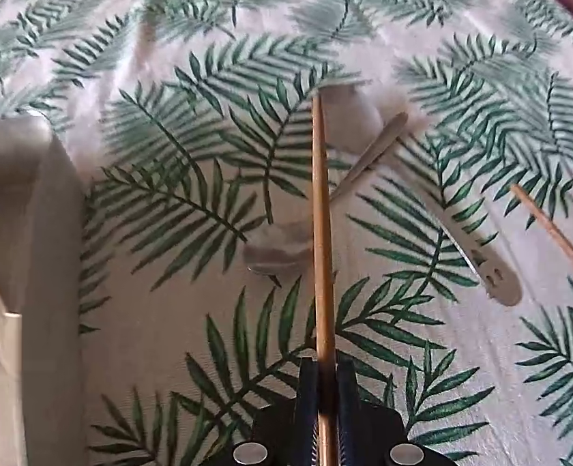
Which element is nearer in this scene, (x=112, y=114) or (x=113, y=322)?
(x=113, y=322)

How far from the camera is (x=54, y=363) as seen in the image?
0.487ft

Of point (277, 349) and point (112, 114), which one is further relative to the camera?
point (112, 114)

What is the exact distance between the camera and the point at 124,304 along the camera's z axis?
19.2cm

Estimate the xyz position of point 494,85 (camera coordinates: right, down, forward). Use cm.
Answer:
(15.8, -11.9, 28.5)

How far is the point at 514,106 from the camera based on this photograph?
273mm

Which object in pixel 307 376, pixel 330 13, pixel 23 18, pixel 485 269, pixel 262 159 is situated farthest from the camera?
pixel 23 18

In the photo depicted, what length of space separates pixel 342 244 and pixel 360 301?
32 millimetres

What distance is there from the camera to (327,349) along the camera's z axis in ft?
0.412

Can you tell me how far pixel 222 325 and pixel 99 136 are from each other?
0.156 metres

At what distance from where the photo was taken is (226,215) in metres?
0.219

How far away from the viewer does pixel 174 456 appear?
155 millimetres

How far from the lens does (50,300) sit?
0.519ft

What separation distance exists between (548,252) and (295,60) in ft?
0.708

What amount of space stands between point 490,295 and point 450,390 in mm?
55

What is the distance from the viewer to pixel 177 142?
247 millimetres

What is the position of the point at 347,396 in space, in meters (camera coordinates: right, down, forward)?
(0.015, 0.041, 0.098)

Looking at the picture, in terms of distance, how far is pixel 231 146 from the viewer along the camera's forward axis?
0.244 m

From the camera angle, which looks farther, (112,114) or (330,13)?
(330,13)

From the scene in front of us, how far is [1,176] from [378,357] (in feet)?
0.785

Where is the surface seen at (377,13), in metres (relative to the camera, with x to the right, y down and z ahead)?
(0.076, -0.198, 0.334)

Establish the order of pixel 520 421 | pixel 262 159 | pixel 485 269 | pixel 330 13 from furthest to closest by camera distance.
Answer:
pixel 330 13 > pixel 262 159 > pixel 485 269 > pixel 520 421

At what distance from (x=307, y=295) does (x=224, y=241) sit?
2.00 inches
